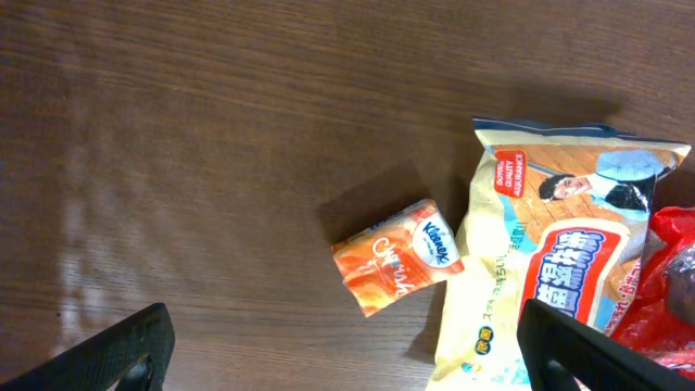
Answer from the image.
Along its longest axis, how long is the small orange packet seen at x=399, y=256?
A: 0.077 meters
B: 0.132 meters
A
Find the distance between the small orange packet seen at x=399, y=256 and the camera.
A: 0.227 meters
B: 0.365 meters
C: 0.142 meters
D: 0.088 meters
A
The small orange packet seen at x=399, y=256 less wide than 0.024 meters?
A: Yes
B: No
B
